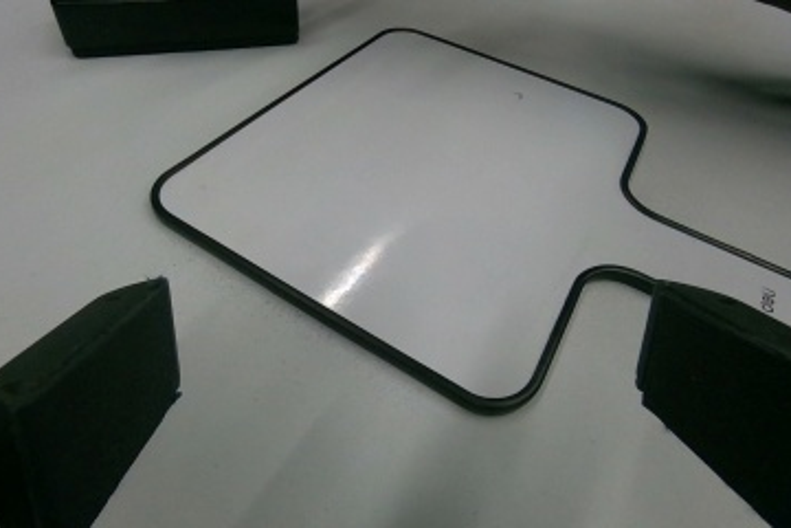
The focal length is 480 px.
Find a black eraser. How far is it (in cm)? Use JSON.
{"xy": [106, 27], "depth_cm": 25.0}
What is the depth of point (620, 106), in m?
0.260
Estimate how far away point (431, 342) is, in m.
0.158
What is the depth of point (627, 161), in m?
0.228
